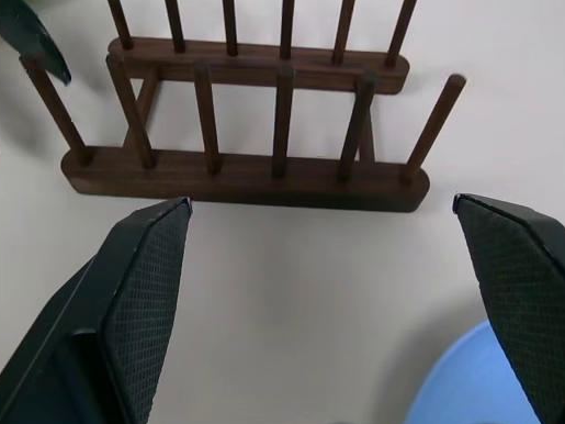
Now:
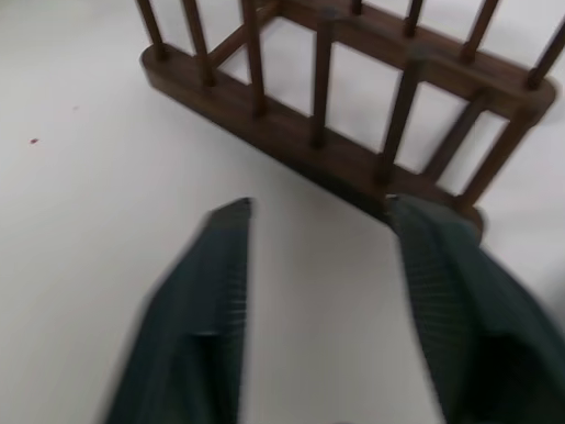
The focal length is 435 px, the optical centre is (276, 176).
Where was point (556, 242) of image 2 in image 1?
[427, 280]
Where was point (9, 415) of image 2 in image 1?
out of view
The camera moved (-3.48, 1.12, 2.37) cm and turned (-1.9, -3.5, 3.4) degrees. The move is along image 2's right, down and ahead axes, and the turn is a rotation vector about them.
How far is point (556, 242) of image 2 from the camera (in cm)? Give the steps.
Same point in image 1: (427, 280)
Lens distortion: small
With the camera's turn undone = (427, 280) rotated by (1.9, 3.5, -3.4) degrees = (462, 257)
Disparity in x = 462 − 556 = -94 px
Pixels from centre = 462 − 276 = 186 px
Depth = (focal length × move right − pixels from centre × move ahead) / disparity = (435 × (-3.48) − 186 × 2.37) / (-94) = (-1513.8 − 440.82) / (-94) = -1954.62 / (-94) = 20.8 cm
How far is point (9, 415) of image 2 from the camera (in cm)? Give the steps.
Same point in image 1: out of view, so can't triangulate
Estimated depth ≈ 17.6 cm
